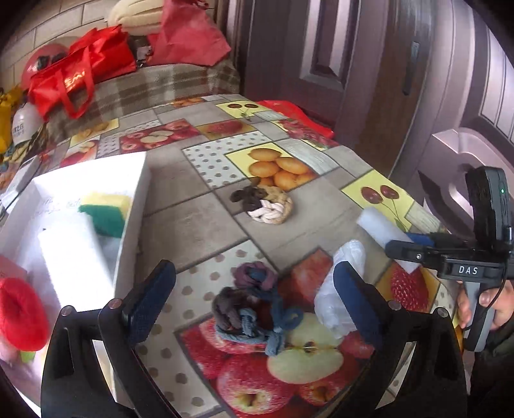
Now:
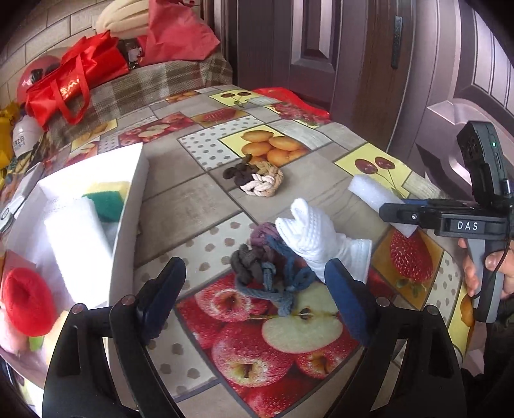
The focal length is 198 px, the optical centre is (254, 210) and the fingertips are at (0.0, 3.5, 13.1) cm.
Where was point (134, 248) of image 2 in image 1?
[134, 268]
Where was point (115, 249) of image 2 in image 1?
[116, 276]
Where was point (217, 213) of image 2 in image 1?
[222, 239]
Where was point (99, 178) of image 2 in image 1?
[98, 188]
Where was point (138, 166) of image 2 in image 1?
[141, 179]
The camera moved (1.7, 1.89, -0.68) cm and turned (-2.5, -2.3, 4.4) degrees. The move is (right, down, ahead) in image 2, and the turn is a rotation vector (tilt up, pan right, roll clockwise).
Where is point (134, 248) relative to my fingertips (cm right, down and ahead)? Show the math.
Same point in image 1: (134, 268)
Lens distortion: too large to triangulate
Depth by eye: about 16.2 cm
Right of the camera: about -11.5 cm
Down from the camera: about 3.6 cm
From the fingertips = (right, down, depth) - fingertips = (-11.5, 3.6, 16.2) - (0.0, 3.5, 13.1) = (-11.5, 0.1, 3.1) cm
Between the fingers? no
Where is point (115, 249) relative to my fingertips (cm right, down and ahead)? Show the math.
Same point in image 1: (116, 276)
Lens distortion: too large to triangulate
Depth by eye: about 11.9 cm
Right of the camera: about -10.4 cm
Down from the camera: about 2.9 cm
From the fingertips = (right, down, depth) - fingertips = (-10.4, 2.9, 11.9) - (0.0, 3.5, 13.1) = (-10.4, -0.6, -1.2) cm
Between the fingers? no
